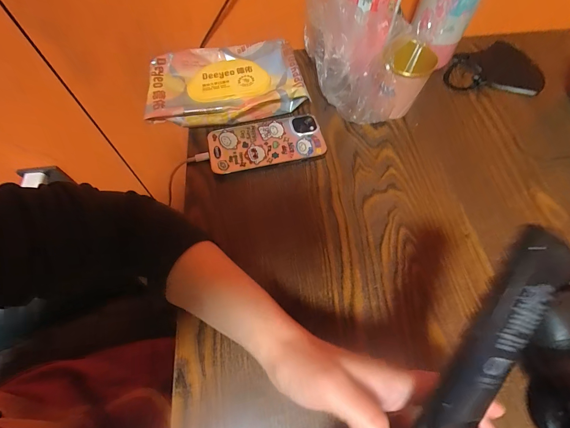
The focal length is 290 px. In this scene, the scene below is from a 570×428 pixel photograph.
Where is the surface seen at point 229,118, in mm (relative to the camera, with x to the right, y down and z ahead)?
(-73, -126, 379)

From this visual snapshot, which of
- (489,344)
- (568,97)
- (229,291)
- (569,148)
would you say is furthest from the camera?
(568,97)

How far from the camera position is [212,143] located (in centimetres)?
37.5

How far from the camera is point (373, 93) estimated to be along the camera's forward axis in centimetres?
36.1

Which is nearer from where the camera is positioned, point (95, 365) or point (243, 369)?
point (243, 369)

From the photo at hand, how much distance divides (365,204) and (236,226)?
15.4 cm

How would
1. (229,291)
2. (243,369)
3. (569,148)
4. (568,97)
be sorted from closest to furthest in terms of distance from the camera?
1. (229,291)
2. (243,369)
3. (569,148)
4. (568,97)

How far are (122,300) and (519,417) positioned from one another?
0.56 m

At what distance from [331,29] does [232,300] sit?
0.33 m

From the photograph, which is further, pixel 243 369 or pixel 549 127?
pixel 549 127

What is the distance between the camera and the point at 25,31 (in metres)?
0.43

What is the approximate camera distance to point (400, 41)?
34.4 cm

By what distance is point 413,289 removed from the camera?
0.952 feet

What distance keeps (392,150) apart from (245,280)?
0.26 m

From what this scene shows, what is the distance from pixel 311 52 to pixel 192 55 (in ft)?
0.56

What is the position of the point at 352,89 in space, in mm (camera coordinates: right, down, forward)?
(96, -175, 404)

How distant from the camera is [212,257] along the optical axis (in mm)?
244

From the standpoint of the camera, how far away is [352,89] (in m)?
0.40

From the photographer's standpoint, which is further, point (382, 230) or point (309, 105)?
point (309, 105)

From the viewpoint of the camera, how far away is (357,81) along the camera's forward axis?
396 mm

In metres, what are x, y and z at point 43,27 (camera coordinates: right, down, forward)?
(-0.347, -0.269, 0.412)

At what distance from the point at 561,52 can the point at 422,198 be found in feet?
1.24

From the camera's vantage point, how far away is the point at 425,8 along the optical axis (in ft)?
1.24
